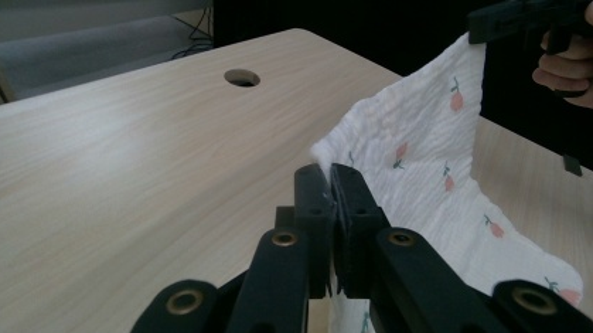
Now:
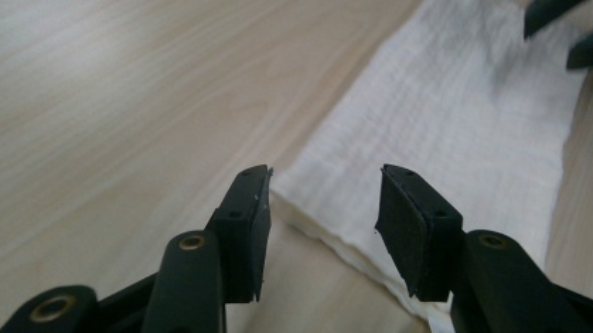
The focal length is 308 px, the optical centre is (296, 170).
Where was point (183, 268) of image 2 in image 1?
on the gripper
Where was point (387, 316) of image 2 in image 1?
out of view
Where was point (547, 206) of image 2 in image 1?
out of view
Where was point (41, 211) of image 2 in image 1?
out of view
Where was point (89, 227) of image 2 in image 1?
out of view
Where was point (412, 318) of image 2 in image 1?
out of view
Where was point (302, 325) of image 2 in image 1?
out of view
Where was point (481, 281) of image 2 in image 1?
on the gripper
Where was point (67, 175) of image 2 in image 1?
out of view
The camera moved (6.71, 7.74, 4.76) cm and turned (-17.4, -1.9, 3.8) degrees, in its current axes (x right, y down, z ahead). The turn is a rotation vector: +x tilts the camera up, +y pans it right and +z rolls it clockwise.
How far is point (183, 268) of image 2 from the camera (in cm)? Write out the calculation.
In image 1: it moves with the camera, so can't triangulate
Depth by eye ~ 6.0 cm
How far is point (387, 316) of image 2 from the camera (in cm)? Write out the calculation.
In image 1: out of view, so can't triangulate
Depth by eye ~ 13.8 cm
